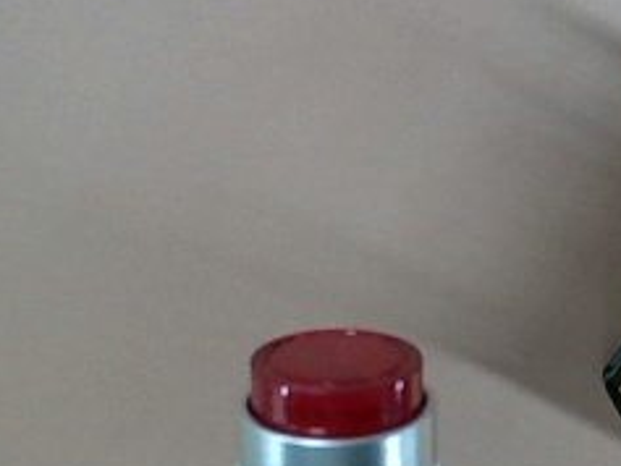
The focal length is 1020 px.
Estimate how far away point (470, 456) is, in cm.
52.1
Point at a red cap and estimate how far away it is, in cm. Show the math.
Location: (336, 380)
Edge pixels: (252, 384), (423, 384)
Size in pixels = 423 - 252 = 171 px
True size: about 2.2 cm
Depth = focal length * true size / size in pixels = 1020 * 2.2 / 171 = 13.1 cm
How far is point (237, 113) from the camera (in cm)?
45.1
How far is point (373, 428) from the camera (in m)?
0.13
